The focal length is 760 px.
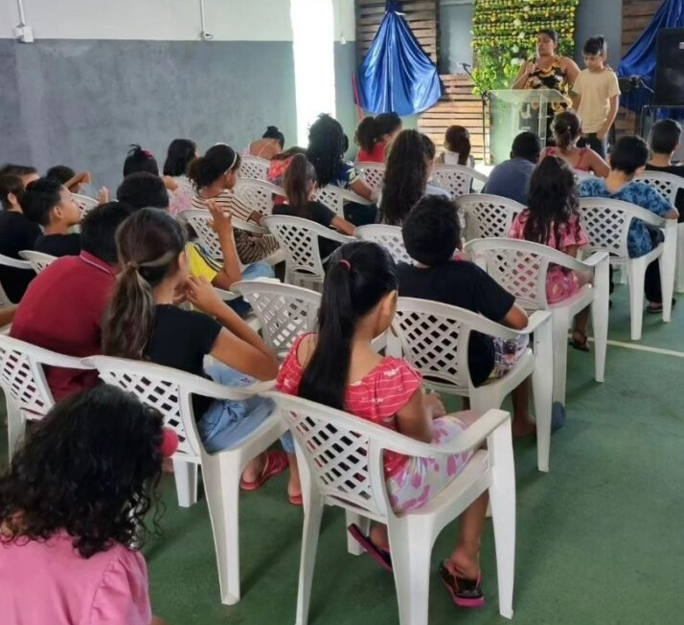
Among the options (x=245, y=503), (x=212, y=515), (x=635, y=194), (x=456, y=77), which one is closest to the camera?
(x=212, y=515)

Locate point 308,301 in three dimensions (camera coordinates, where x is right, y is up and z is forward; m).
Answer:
(-0.11, 0.03, 2.48)

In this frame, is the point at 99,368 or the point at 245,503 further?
the point at 245,503

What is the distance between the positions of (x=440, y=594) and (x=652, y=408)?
4.89 ft

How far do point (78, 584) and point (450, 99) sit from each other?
30.2 ft

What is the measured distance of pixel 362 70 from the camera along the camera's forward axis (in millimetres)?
9966

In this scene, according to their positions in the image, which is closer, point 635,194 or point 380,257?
point 380,257

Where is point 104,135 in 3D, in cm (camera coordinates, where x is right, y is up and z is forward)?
(-211, 157, 679)

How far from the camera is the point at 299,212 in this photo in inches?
149

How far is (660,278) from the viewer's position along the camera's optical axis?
164 inches

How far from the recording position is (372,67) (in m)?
9.82

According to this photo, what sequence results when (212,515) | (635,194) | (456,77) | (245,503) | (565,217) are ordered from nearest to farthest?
1. (212,515)
2. (245,503)
3. (565,217)
4. (635,194)
5. (456,77)

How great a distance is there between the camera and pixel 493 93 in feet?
23.8

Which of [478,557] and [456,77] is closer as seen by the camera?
[478,557]

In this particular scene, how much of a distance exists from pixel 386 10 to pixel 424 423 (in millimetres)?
8736

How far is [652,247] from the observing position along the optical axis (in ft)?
12.9

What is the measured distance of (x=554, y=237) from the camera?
328 centimetres

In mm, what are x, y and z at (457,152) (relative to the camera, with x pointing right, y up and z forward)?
(799, 1107, 5279)

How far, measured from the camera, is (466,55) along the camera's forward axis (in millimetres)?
9383

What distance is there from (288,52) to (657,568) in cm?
779

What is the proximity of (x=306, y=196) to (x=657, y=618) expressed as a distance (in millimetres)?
2474

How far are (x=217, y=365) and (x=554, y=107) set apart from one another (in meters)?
5.38

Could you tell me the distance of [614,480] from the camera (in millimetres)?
2658
